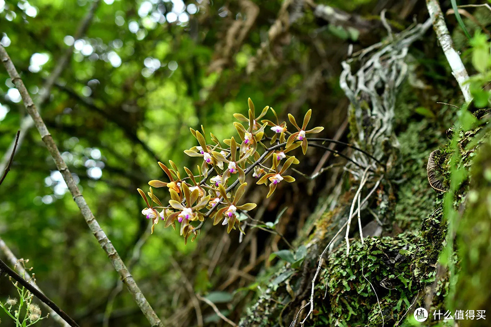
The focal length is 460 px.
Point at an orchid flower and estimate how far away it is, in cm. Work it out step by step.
Position in the image: (187, 209)
Endpoints: (180, 234), (196, 189)
Span in the image = √((196 − 180)² + (234 − 189)²) = 48 px
True span ≈ 2.9 cm
Distance from the camera = focal length × true span / span in the image = 460 × 2.9 / 48 = 27.8 cm
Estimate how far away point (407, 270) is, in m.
0.298
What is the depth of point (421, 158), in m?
0.407
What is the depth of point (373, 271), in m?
0.309
